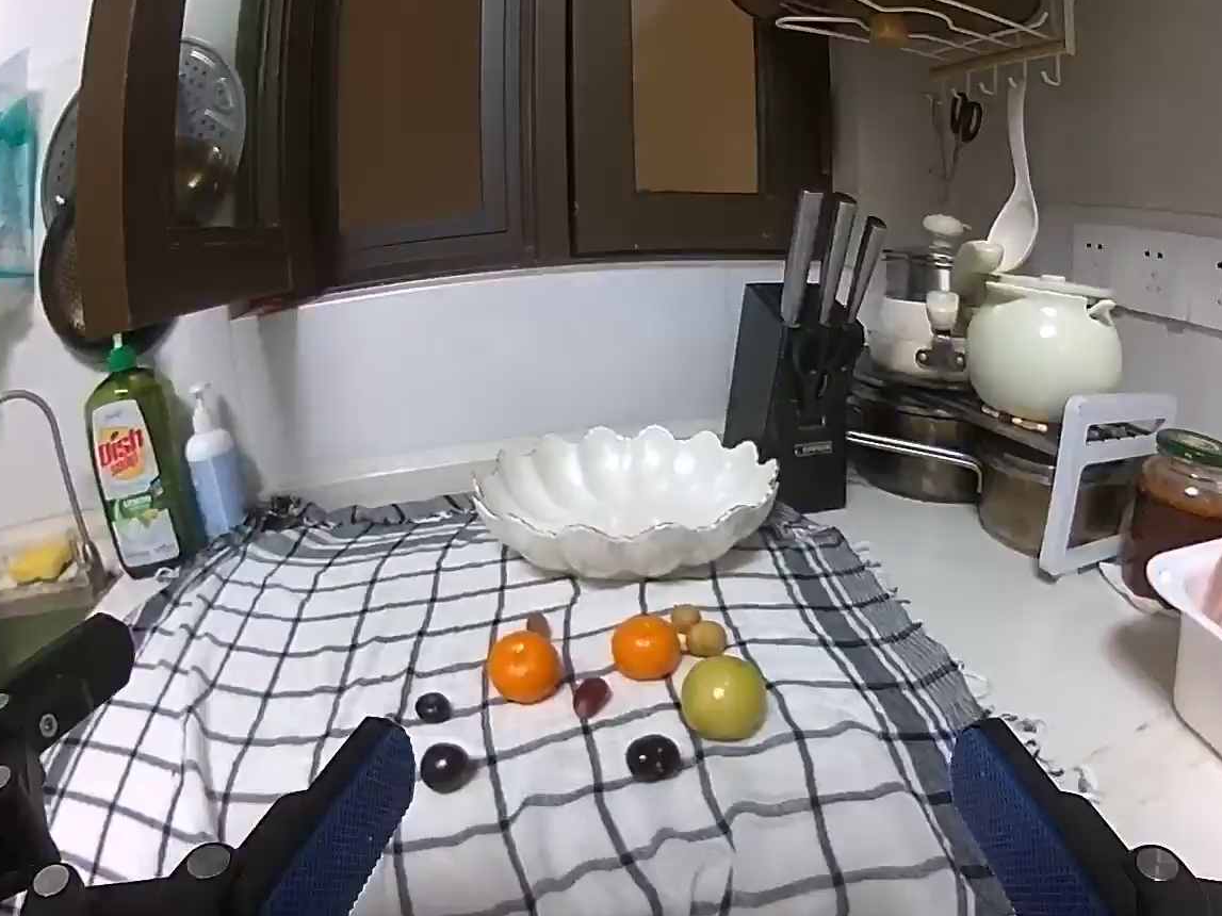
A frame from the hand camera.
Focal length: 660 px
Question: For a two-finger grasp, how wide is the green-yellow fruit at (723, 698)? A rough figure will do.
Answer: 5 cm

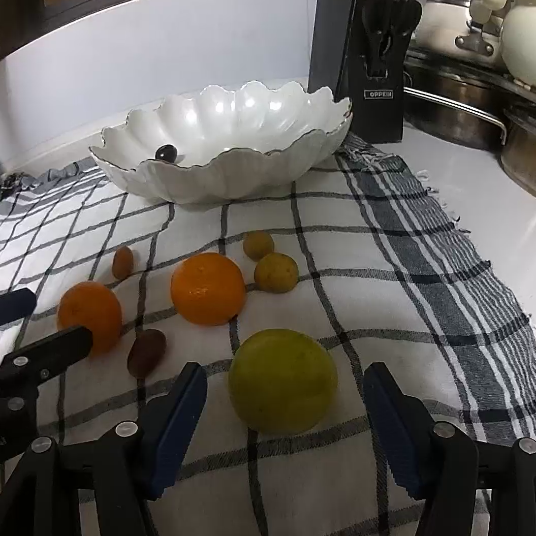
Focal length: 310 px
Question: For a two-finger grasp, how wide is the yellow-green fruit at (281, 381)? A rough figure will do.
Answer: 5 cm

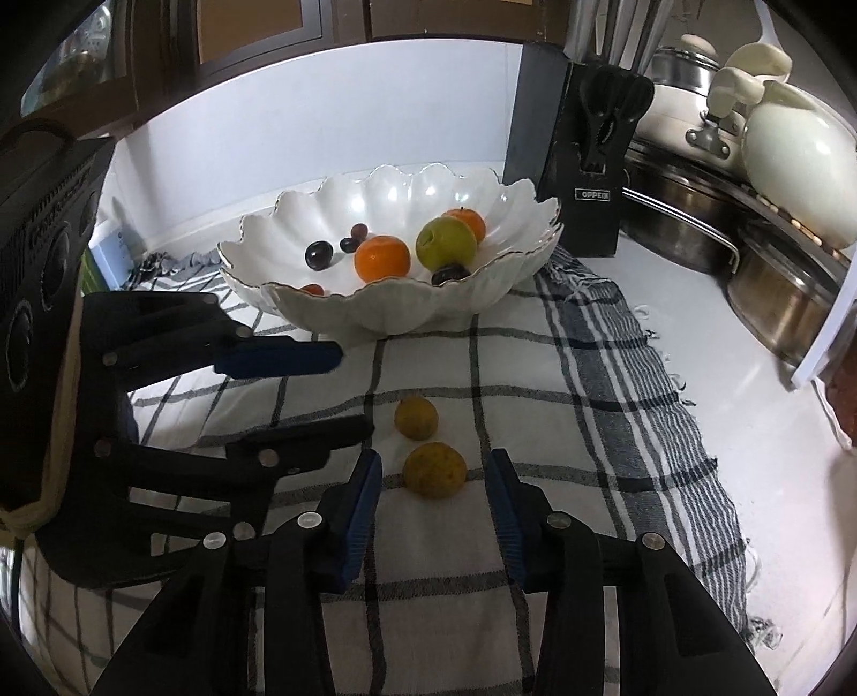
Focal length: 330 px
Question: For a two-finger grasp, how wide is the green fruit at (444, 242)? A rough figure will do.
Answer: 5 cm

